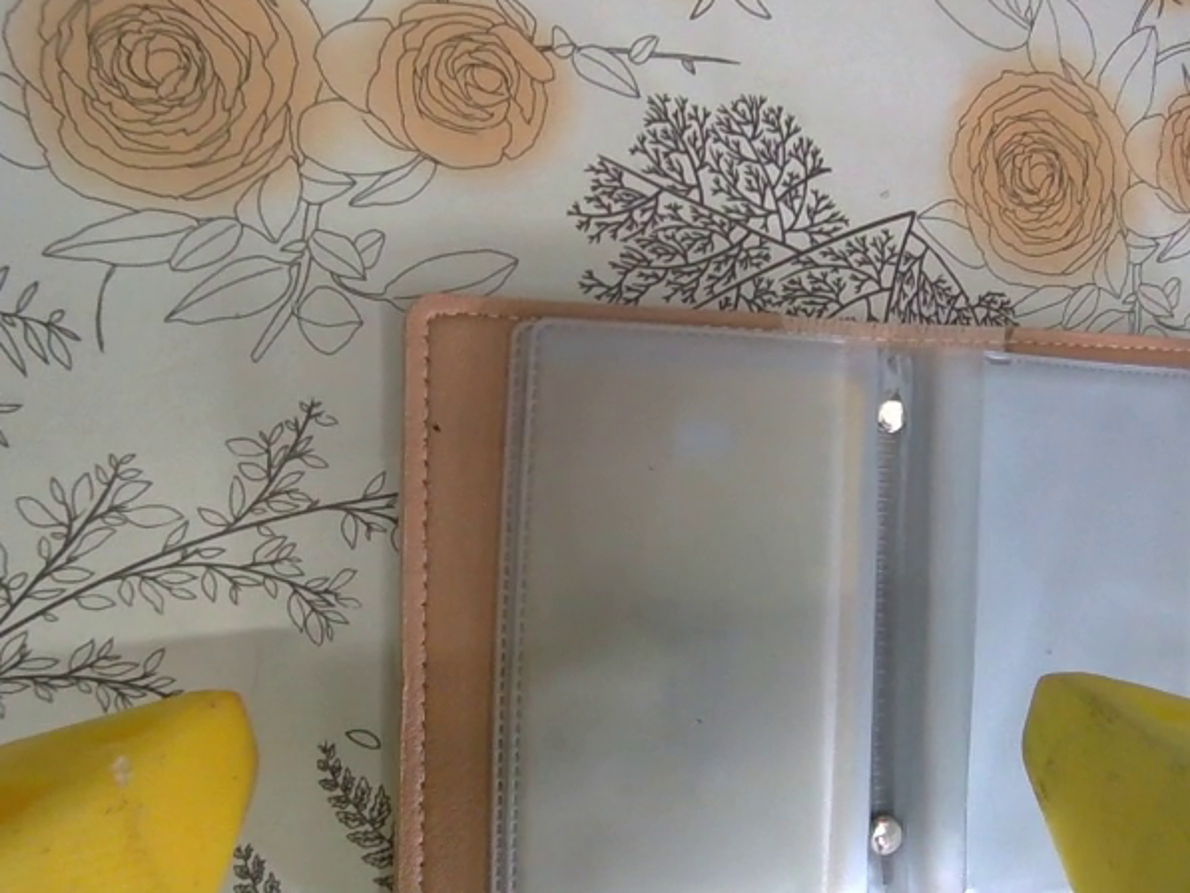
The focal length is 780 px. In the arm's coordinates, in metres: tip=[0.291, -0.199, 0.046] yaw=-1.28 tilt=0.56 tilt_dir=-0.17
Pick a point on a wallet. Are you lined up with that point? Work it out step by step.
Wallet: at (750, 575)
Where the gripper would land: (592, 671)
Error right in the image ≈ 0.025 m
Error up in the image ≈ 0.013 m
Image right, in the arm's axes = (cos(yaw), sin(yaw)) = (cos(-1.28), sin(-1.28)) = (0.287, -0.958)
Image up, in the arm's axes = (-sin(yaw), cos(yaw)) = (0.958, 0.287)
Move = error right × image right + error up × image up = 0.025 × (0.287, -0.958) + 0.013 × (0.958, 0.287) = (0.020, -0.020) m
Target = tip + move = (0.291, -0.199) + (0.020, -0.020) = (0.311, -0.219) m
Length of the move = √(0.020² + (-0.020)²) = 0.028 m
Lined up (within 0.02 m)? 0.028 ≥ 0.02, so no
